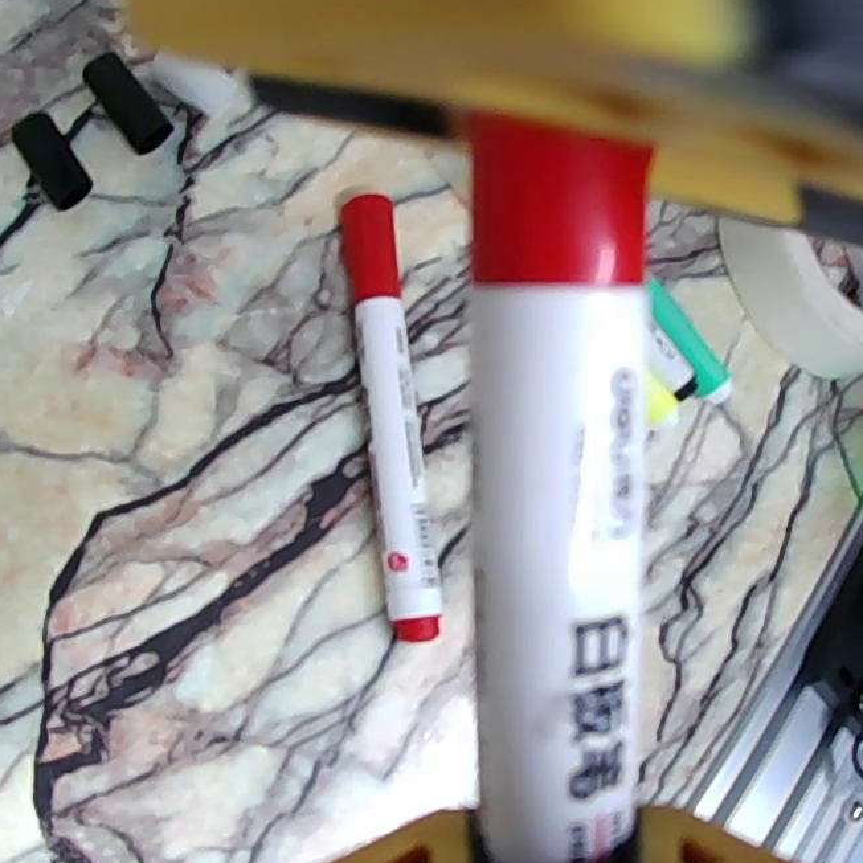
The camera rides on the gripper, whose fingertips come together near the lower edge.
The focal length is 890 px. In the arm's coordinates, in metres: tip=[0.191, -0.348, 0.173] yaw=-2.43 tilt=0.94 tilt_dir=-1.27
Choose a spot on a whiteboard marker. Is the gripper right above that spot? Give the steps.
Whiteboard marker: at (563, 549)
Going straight down, the gripper lands at: (236, 752)
Error right in the image ≈ -0.012 m, ignoring height (the point only appears right of the landing spot because of the viewpoint)
Error up in the image ≈ 0.025 m
Image right, in the arm's axes = (cos(yaw), sin(yaw)) = (cos(-2.43), sin(-2.43)) = (-0.757, -0.653)
Image up, in the arm's axes = (-sin(yaw), cos(yaw)) = (0.653, -0.757)
Move = error right × image right + error up × image up = -0.012 × (-0.757, -0.653) + 0.025 × (0.653, -0.757) = (0.025, -0.011) m
Target = tip + move = (0.191, -0.348) + (0.025, -0.011) = (0.216, -0.359) m
Length of the move = √(0.025² + (-0.011)²) = 0.027 m
Lined up (within 0.02 m)? 0.027 ≥ 0.02, so no
